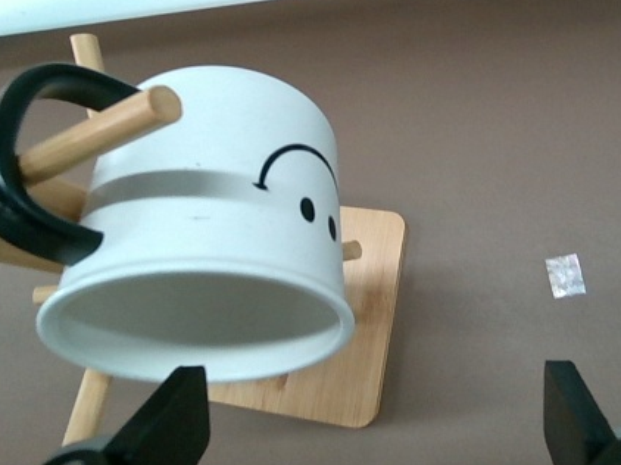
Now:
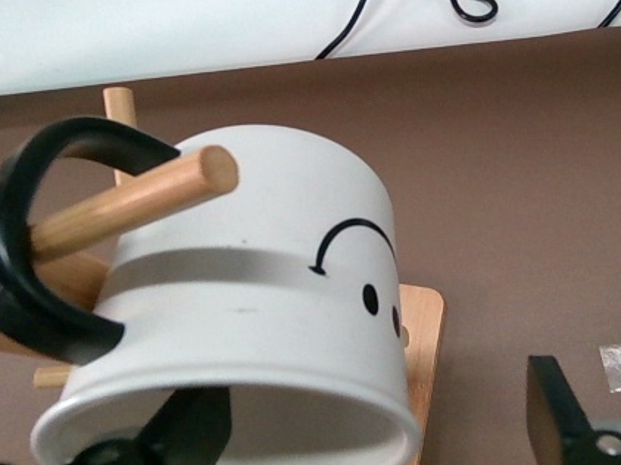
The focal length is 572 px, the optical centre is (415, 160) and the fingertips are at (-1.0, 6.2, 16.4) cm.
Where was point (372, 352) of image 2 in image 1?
[309, 250]
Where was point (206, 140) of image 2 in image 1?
[159, 81]
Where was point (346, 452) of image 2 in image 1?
[293, 335]
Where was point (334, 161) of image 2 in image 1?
[275, 95]
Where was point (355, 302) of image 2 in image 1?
[293, 211]
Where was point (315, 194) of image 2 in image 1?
[257, 124]
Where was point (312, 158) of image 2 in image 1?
[256, 93]
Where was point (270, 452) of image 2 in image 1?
[232, 340]
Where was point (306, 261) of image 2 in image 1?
[251, 179]
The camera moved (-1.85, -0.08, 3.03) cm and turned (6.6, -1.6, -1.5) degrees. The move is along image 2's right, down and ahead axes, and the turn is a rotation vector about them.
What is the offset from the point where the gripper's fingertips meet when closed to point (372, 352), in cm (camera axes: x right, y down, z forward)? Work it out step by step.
Match in image 1: (309, 250)
Lens distortion: small
Corrected for the turn = (309, 250) rotated by (-6.6, 1.6, 1.5) degrees = (320, 316)
Shift in x = 320 - 372 = -52 px
Pixels from centre = 320 - 415 = -95 px
Depth = (focal length * move right - pixels from centre * move ahead) / shift = (572 * (-1.85) - (-95) * 3.03) / (-52) = (-1058.2 - (-287.85)) / (-52) = -770.35 / (-52) = 14.8 cm
Right of the camera = (x - centre x) * depth / focal length = (372 - 415) * 14.8 / 572 = -1.1 cm
Down from the camera = (y - centre y) * depth / focal length = (352 - 160) * 14.8 / 572 = 5.0 cm
From the fingertips = (right, down, depth) - fingertips = (-1.1, 5.0, 14.8) - (-1.0, 6.2, 16.4) = (-0.1, -1.2, -1.6) cm
Is that point where the fingertips would close? maybe
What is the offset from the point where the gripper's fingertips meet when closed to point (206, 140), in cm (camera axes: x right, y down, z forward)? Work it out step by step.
Match in image 1: (159, 81)
Lens distortion: small, but the shift is too small to rely on once the turn is undone
Depth by eye: about 16.3 cm
Right of the camera = (x - centre x) * depth / focal length = (206 - 415) * 16.3 / 572 = -6.0 cm
Down from the camera = (y - centre y) * depth / focal length = (140 - 160) * 16.3 / 572 = -0.6 cm
From the fingertips = (right, down, depth) - fingertips = (-6.0, -0.6, 16.3) - (-1.0, 6.2, 16.4) = (-5.0, -6.8, -0.1) cm
Is that point where the fingertips would close? no
